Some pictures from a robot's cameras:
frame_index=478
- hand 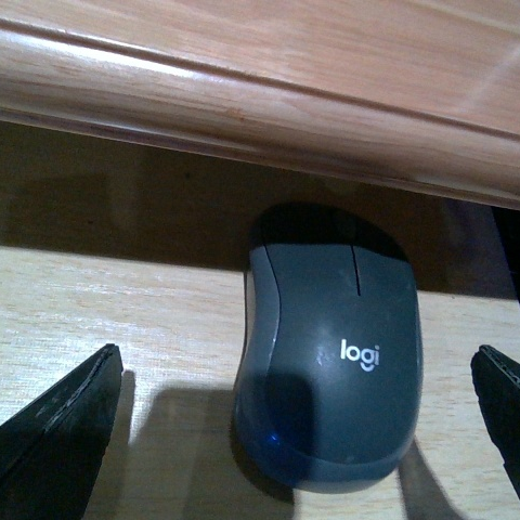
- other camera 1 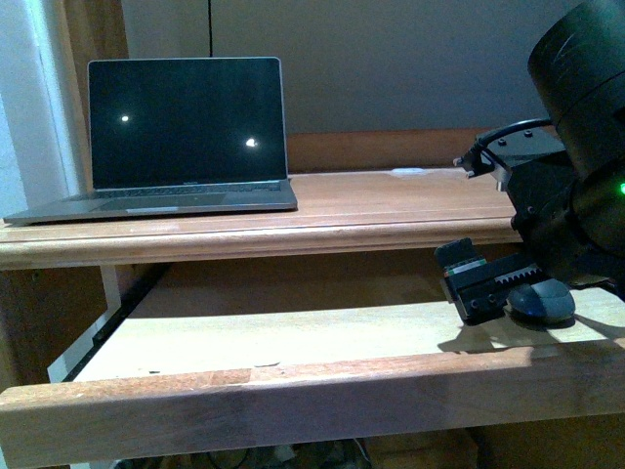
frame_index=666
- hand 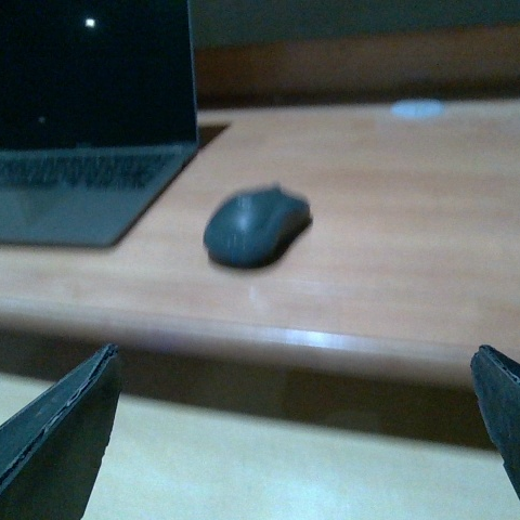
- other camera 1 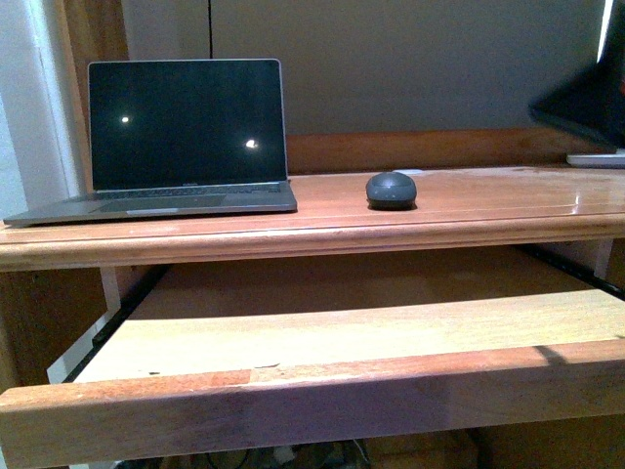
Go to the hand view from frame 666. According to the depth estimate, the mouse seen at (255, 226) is 11.6 inches from the camera.
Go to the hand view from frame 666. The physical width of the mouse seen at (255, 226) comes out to 3.0 inches.
